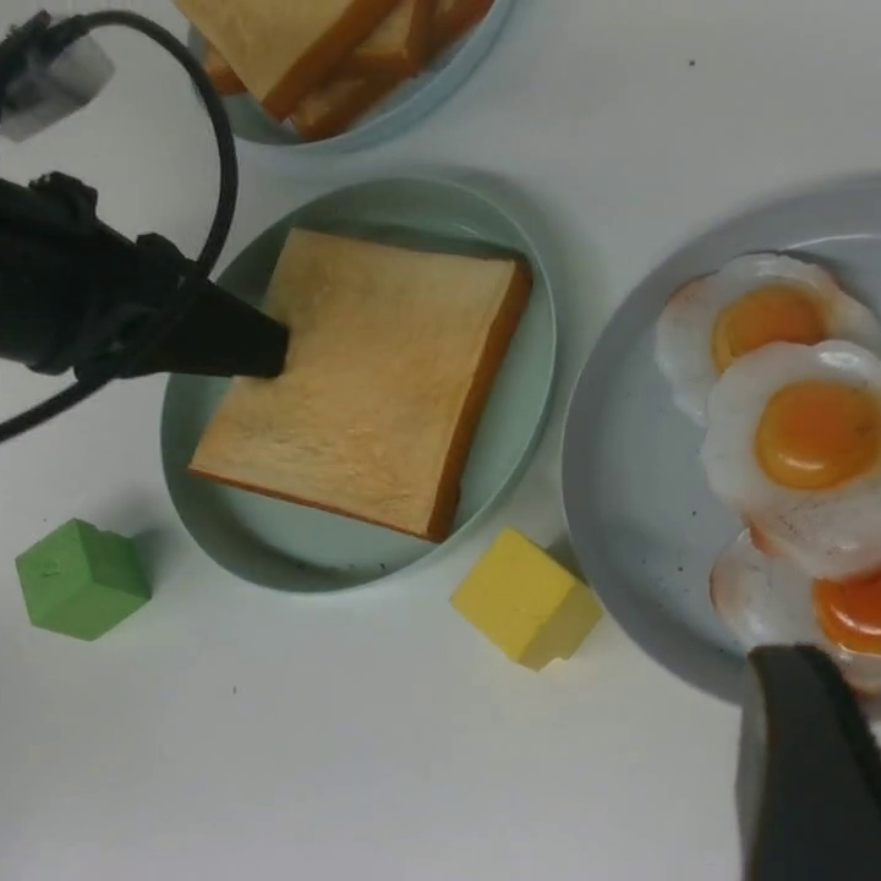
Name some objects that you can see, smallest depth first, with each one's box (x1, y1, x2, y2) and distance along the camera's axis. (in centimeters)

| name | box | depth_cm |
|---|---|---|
| yellow cube | [452, 530, 602, 671] | 37.1 |
| bread slice | [190, 230, 532, 542] | 44.9 |
| green cube | [16, 519, 151, 641] | 45.6 |
| green plate | [162, 179, 558, 592] | 46.2 |
| light blue plate | [188, 0, 516, 155] | 49.7 |
| bread slice | [289, 77, 400, 141] | 51.4 |
| bread slice | [204, 45, 247, 97] | 53.7 |

